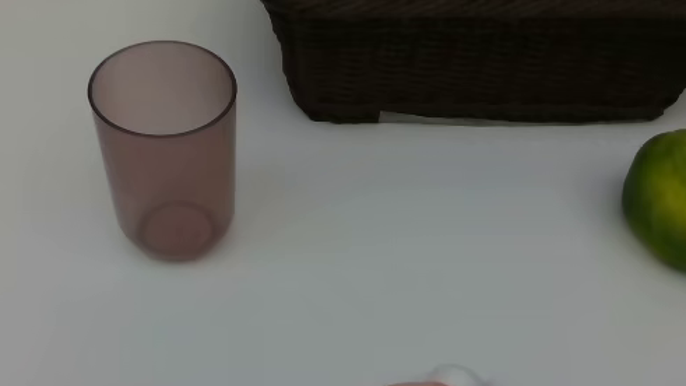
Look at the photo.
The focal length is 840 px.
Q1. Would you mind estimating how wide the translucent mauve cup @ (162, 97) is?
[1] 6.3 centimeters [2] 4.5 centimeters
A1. 1

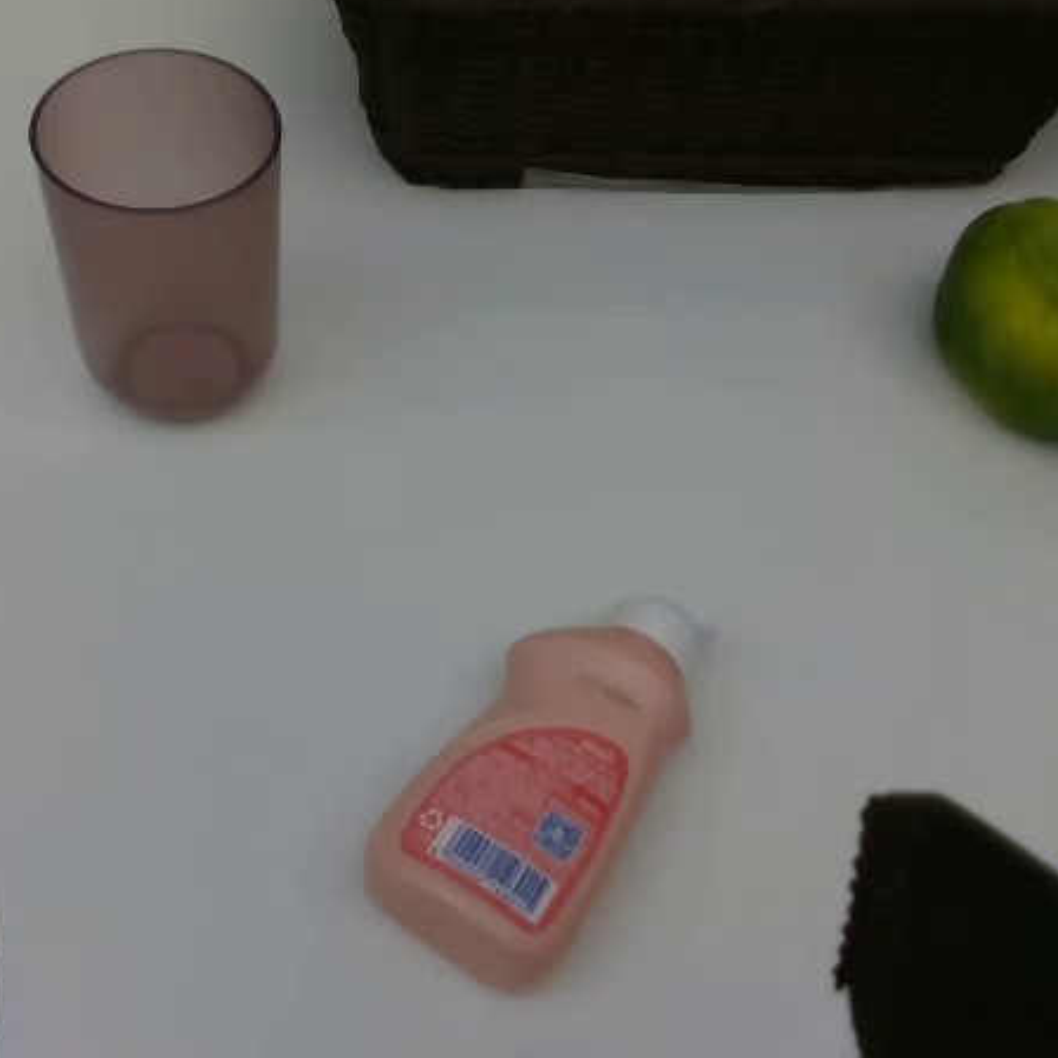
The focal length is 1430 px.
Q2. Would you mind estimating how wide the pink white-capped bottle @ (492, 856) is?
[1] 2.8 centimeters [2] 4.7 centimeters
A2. 2

